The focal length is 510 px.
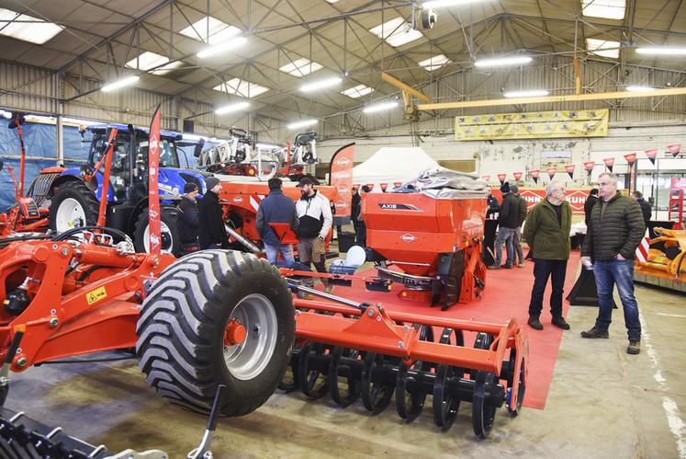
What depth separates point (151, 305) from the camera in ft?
8.10

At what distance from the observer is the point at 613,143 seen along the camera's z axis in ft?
73.0

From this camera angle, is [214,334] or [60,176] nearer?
[214,334]

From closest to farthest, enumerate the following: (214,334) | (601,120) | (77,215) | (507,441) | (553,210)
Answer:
(214,334) < (507,441) < (553,210) < (77,215) < (601,120)

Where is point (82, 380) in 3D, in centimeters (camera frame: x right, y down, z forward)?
(-209, 121, 406)

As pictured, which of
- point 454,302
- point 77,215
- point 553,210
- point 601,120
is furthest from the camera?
point 601,120

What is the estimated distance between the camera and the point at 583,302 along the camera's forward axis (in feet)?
23.4

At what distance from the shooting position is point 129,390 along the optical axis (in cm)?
384

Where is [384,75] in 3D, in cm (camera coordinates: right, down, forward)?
(151, -559, 1847)

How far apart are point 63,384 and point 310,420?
2042 millimetres

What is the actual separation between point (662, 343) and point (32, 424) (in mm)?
5777

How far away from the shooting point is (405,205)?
6422 millimetres

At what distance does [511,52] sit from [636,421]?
73.3 ft

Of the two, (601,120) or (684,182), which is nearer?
(684,182)

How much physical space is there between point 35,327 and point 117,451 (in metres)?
0.99

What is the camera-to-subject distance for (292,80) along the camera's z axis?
2130 cm

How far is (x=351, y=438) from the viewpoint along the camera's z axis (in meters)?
3.18

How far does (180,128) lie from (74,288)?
2000 centimetres

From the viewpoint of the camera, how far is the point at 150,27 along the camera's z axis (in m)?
14.8

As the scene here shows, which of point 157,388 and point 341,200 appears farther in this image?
point 341,200

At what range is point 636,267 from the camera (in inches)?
358

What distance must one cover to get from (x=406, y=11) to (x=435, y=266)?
506 inches

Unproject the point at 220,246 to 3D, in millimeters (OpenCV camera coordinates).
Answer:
(-1693, 242, 7027)
